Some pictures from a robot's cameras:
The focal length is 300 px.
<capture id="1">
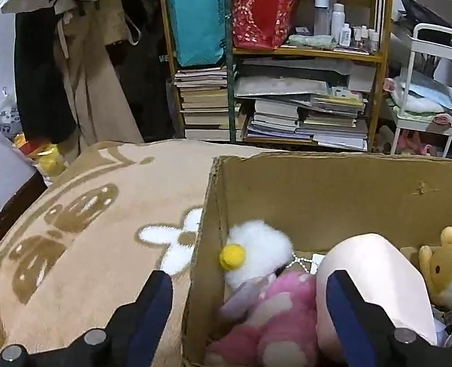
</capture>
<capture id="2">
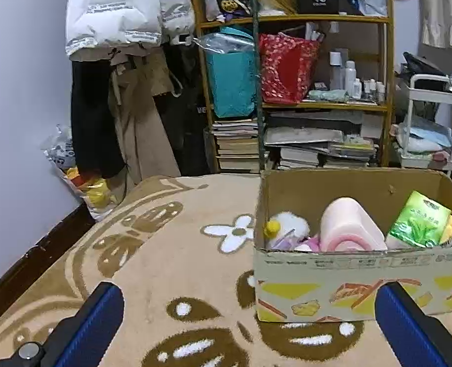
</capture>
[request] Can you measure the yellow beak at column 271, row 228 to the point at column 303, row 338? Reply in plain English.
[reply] The distance of the yellow beak at column 271, row 228 from the point at column 303, row 338 is about 0.129m.
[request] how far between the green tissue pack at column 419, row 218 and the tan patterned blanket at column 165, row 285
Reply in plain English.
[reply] Between the green tissue pack at column 419, row 218 and the tan patterned blanket at column 165, row 285, the distance is 0.303m.
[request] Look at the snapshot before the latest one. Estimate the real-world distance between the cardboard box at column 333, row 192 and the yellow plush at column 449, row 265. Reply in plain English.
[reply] The straight-line distance between the cardboard box at column 333, row 192 and the yellow plush at column 449, row 265 is 0.117m.
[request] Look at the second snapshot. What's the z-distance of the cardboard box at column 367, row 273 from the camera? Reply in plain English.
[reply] The range from the camera to the cardboard box at column 367, row 273 is 0.241m.
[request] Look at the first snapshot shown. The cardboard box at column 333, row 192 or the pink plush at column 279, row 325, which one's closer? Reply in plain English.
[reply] Out of the pink plush at column 279, row 325 and the cardboard box at column 333, row 192, closest to the camera is the pink plush.
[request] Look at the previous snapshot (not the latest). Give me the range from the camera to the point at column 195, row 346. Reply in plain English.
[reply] Along the camera's viewing axis, the point at column 195, row 346 is 0.122m out.
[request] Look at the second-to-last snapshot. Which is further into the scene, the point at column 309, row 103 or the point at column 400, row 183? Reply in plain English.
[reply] When the point at column 309, row 103 and the point at column 400, row 183 are compared by camera distance, the farther is the point at column 309, row 103.
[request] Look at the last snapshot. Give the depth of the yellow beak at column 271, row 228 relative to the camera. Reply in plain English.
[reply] From where the picture was taken, the yellow beak at column 271, row 228 is about 0.342m away.
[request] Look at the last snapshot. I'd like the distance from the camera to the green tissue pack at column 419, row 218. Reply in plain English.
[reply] The camera depth at the green tissue pack at column 419, row 218 is 0.263m.
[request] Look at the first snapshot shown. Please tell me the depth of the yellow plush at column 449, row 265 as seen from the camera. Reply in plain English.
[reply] From where the picture was taken, the yellow plush at column 449, row 265 is about 0.188m away.
